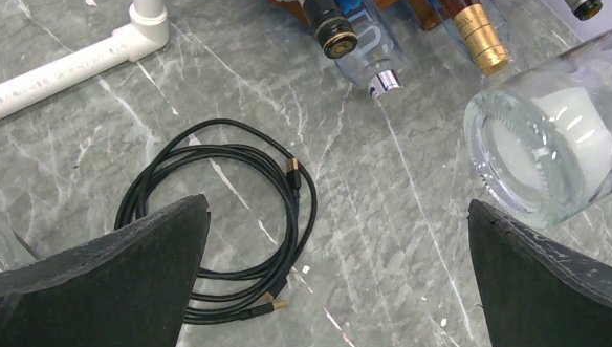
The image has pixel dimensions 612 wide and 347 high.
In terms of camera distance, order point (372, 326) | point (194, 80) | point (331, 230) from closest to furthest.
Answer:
point (372, 326) → point (331, 230) → point (194, 80)

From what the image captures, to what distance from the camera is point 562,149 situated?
0.769 feet

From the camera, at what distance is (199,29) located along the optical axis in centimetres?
50.7

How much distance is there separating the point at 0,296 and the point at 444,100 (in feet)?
1.752

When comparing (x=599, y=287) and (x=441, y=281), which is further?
(x=441, y=281)

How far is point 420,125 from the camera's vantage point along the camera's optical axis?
0.523 meters

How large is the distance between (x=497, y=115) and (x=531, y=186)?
47mm

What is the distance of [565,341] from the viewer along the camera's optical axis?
0.078 m

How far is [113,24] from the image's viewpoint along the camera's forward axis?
485 millimetres

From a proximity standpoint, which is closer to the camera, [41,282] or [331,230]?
[41,282]

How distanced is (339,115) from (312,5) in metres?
0.166

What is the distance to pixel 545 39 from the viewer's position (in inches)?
25.57

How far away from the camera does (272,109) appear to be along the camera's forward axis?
1.591ft

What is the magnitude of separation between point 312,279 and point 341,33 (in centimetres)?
21.8

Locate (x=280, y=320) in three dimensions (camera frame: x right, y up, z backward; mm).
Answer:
(-21, -126, -397)

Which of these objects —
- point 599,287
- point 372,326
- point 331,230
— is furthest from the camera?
point 331,230

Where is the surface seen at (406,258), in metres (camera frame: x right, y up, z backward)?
(0.100, -0.084, -0.447)

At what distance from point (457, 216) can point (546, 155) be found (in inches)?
9.71

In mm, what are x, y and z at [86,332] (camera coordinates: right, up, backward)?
(-40, -29, -89)

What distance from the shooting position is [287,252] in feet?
1.355

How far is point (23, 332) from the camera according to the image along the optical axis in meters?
0.073

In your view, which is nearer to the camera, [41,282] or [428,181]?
[41,282]

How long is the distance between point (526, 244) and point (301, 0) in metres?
0.315
